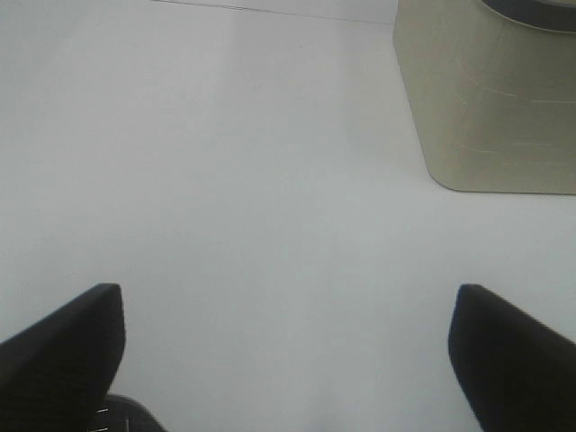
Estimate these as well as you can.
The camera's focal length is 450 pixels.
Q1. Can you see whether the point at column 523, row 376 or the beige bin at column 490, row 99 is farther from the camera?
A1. beige bin at column 490, row 99

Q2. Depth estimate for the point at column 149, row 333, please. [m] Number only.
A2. 0.351

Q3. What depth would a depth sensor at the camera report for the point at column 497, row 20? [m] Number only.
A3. 0.330

